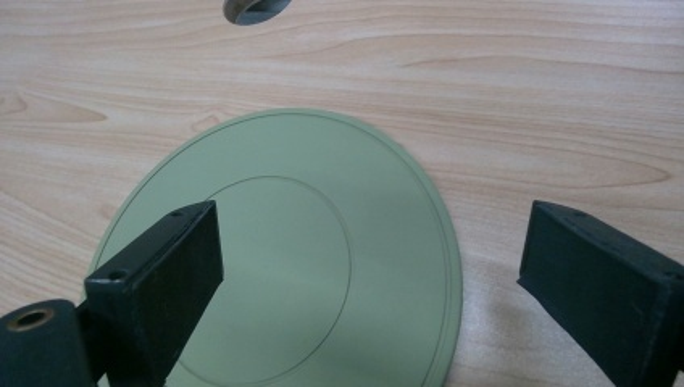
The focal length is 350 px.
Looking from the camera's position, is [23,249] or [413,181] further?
[23,249]

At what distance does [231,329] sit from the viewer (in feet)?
0.43

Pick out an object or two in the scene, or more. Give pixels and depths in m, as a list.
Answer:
- plate [307, 242]: 0.140 m

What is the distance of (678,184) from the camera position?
0.412 ft

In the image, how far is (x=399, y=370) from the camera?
11.4cm

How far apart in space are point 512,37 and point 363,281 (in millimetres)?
137

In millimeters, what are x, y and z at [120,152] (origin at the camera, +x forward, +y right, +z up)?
(193, -122, 23)

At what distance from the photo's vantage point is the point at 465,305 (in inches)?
4.87

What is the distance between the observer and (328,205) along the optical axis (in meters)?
0.14

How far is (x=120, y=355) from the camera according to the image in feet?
0.20

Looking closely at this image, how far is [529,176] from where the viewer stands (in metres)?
0.14

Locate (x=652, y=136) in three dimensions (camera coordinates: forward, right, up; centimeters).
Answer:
(13.5, 12.1, 2.2)

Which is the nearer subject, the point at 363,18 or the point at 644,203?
the point at 644,203

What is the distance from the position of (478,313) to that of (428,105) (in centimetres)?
9.3

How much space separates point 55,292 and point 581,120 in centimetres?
24.6

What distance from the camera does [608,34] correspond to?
0.520 ft

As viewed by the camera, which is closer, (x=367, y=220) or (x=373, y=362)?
(x=373, y=362)

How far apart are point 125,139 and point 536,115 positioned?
0.21m
